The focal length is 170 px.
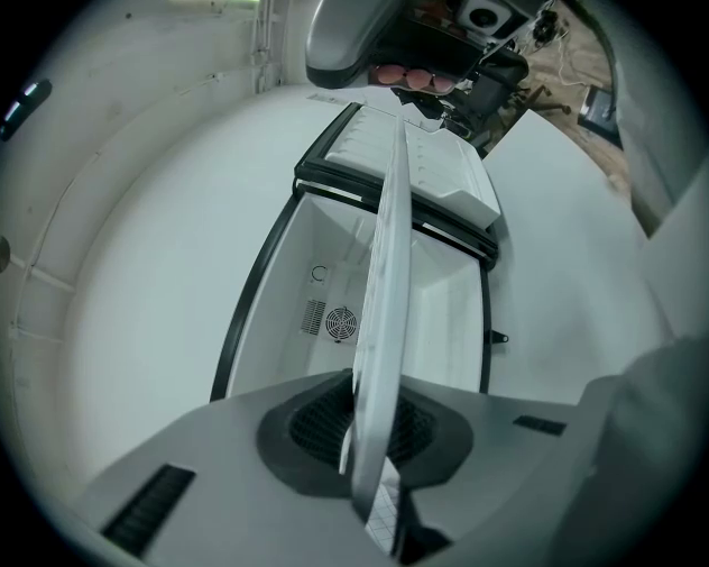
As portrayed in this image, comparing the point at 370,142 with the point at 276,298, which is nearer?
the point at 276,298

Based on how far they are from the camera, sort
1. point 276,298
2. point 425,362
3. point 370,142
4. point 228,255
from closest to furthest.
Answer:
point 276,298 < point 370,142 < point 425,362 < point 228,255

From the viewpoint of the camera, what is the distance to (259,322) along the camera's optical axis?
231mm

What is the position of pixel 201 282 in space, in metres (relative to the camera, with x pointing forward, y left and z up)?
(0.594, 0.672, 0.006)

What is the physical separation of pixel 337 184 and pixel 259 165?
907 millimetres

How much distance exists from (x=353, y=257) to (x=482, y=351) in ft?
1.240

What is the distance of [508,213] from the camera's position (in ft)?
0.998

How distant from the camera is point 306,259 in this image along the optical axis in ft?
1.445

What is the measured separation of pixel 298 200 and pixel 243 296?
0.197m

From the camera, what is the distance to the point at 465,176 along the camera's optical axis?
379 millimetres

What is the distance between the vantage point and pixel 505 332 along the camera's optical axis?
0.269 meters

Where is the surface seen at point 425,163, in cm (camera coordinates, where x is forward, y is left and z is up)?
(35.9, -18.1, 30.8)

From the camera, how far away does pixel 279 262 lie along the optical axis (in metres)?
0.261

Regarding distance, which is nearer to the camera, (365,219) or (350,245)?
(365,219)

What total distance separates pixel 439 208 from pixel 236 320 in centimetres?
38.8

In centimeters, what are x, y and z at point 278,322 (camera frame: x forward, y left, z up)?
(32.6, 15.6, -8.1)

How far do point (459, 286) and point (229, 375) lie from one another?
1.524 feet

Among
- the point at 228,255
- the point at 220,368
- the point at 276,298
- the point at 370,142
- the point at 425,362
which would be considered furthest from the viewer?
the point at 228,255

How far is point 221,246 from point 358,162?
2.358ft

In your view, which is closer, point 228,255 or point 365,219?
point 365,219

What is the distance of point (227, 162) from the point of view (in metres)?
0.790

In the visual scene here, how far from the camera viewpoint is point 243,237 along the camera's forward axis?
67.2cm

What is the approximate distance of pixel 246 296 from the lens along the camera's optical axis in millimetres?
216
